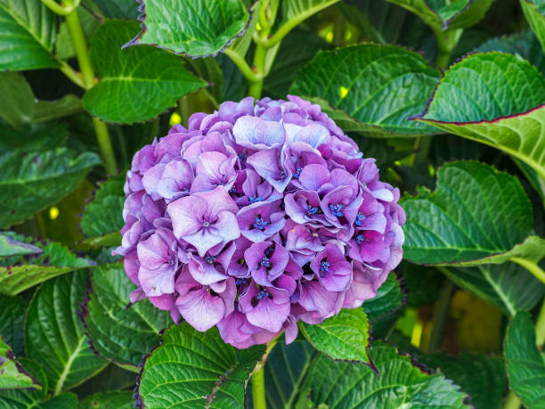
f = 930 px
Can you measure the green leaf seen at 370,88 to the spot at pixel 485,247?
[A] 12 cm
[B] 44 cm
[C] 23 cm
[A]
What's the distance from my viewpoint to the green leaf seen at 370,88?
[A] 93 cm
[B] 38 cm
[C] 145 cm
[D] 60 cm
[D]
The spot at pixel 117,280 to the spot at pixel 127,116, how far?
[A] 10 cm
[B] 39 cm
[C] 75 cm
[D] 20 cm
[A]
